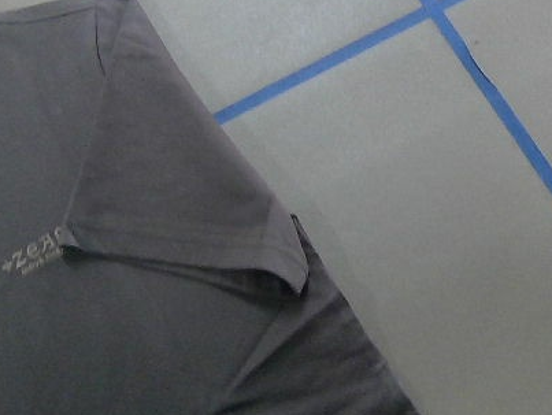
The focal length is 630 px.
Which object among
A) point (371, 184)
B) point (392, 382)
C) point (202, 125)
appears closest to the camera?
point (392, 382)

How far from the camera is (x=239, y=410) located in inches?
14.79

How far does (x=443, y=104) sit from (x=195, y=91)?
170mm

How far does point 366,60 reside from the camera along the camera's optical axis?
0.431 metres

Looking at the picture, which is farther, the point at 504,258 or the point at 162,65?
the point at 162,65

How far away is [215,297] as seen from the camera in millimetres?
397

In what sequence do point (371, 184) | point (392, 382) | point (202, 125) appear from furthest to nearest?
point (202, 125) > point (371, 184) > point (392, 382)

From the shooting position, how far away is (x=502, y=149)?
0.401 metres

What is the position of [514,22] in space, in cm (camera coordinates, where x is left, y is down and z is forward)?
(-16.4, -12.7, 42.4)

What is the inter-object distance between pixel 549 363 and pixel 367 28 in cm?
24.7

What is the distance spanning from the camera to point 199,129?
0.431 metres

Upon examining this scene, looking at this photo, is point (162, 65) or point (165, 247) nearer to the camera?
point (165, 247)

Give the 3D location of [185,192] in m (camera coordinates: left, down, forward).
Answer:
(0.059, -0.010, 0.418)

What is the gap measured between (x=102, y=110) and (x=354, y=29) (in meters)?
0.186

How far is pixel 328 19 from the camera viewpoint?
444mm

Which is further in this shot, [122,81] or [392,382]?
[122,81]

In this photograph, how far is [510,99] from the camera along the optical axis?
16.11 inches

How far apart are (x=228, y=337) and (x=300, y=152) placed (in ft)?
0.416

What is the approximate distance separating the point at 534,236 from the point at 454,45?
5.52 inches

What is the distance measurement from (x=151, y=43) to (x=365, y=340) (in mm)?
257

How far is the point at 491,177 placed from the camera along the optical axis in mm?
397

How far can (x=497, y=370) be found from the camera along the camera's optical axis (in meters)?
0.365

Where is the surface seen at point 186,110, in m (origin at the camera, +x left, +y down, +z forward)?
(0.061, -0.067, 0.436)
